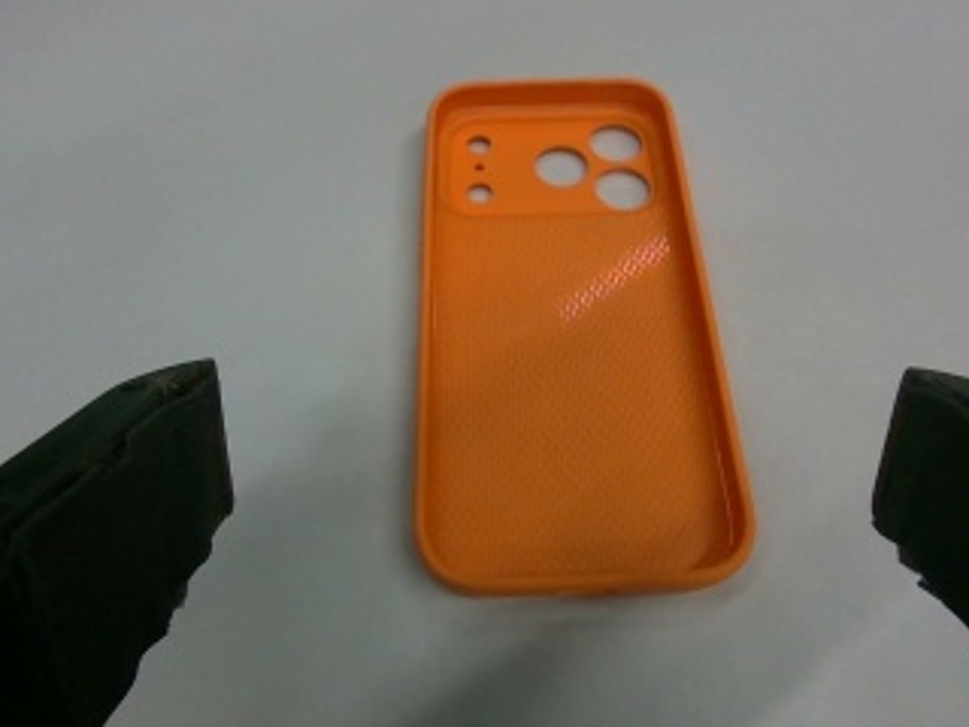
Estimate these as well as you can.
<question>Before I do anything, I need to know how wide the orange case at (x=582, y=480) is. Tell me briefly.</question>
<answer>The estimated width of the orange case at (x=582, y=480) is 7.7 cm.</answer>
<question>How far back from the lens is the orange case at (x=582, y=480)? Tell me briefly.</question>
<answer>The range from the camera to the orange case at (x=582, y=480) is 15.9 cm.</answer>
